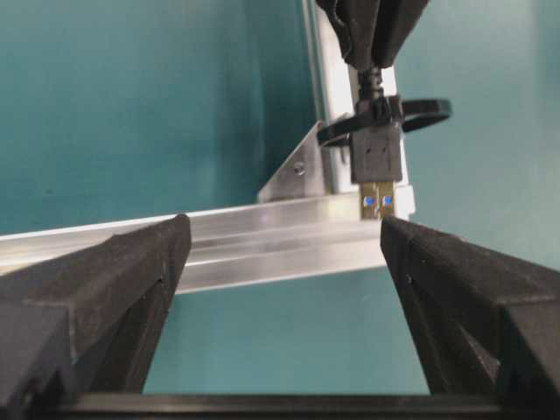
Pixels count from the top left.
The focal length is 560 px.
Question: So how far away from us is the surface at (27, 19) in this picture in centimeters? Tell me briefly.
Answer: About 23.2 cm from the camera.

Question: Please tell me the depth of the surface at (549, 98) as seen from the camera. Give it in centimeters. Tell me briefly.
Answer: Approximately 25.4 cm.

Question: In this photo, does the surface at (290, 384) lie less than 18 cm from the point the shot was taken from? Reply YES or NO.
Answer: NO

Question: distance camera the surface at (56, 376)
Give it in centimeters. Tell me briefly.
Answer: 8.3 cm, roughly.

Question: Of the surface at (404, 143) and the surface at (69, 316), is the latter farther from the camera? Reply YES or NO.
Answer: NO

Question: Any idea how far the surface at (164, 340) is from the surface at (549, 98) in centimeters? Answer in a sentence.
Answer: My estimate is 20.3 cm.

